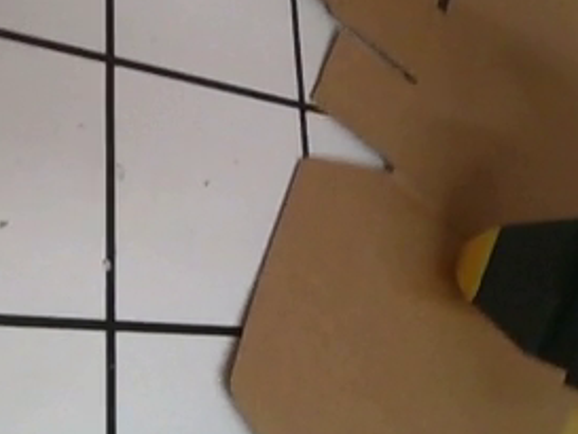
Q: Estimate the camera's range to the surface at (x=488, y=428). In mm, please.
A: around 415 millimetres
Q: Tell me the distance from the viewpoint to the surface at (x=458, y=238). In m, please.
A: around 0.433 metres
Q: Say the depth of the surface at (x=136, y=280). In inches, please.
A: around 11.8 inches
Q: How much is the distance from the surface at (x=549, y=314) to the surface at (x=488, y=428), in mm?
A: around 82 millimetres
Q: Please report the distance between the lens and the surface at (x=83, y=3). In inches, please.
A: around 12.1 inches
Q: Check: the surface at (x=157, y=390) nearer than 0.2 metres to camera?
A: no
